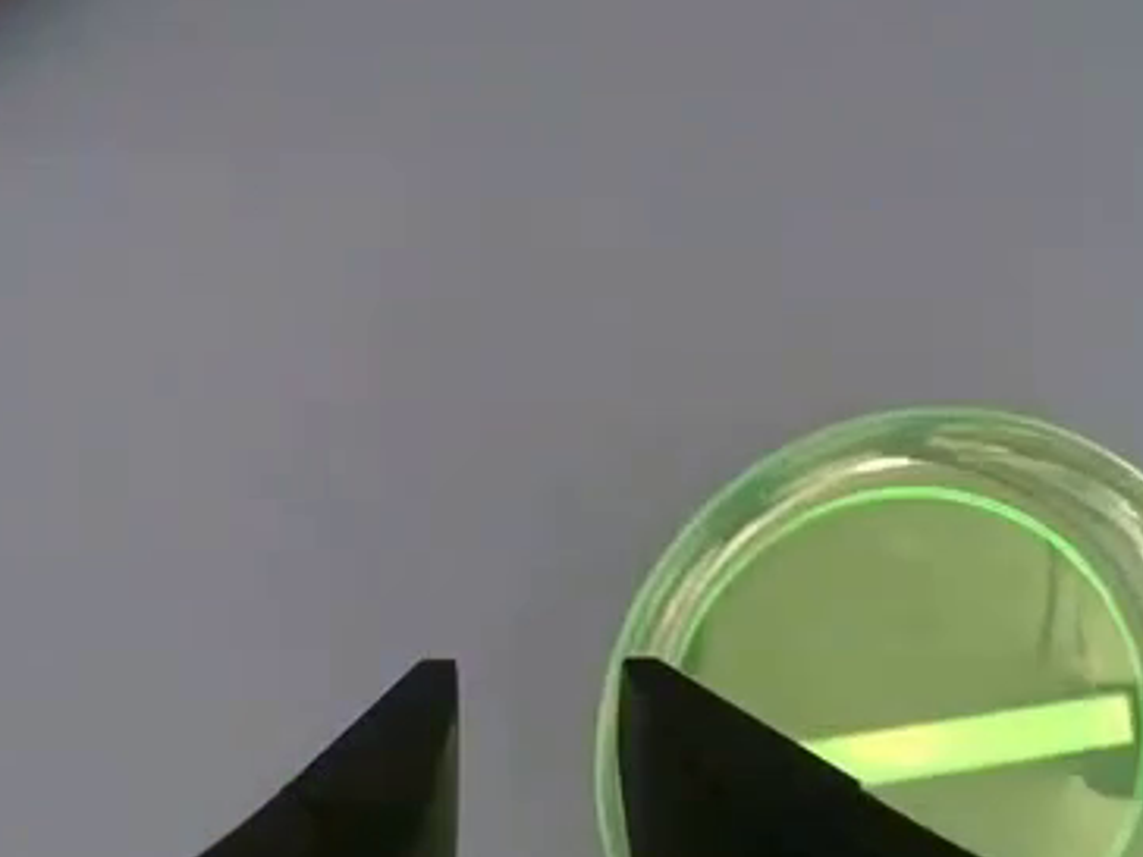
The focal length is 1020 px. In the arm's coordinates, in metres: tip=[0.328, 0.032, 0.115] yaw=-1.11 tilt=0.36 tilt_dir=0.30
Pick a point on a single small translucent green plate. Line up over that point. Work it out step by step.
Single small translucent green plate: at (934, 685)
Where the gripper would land: (456, 611)
Offset right in the image ≈ 0.110 m
Offset up in the image ≈ -0.019 m
Image right, in the arm's axes = (cos(yaw), sin(yaw)) = (cos(-1.11), sin(-1.11)) = (0.445, -0.896)
Image up, in the arm's axes = (-sin(yaw), cos(yaw)) = (0.896, 0.445)
Move = offset right * image right + offset up * image up = 0.110 * (0.445, -0.896) + (-0.019) * (0.896, 0.445) = (0.032, -0.107) m
Goal = tip + move = (0.328, 0.032) + (0.032, -0.107) = (0.360, -0.075) m
Distance to move = sqrt(0.032^2 + (-0.107)^2) = 0.112 m
Lined up before the move (within 0.02 m)? 0.112 >= 0.02, so no
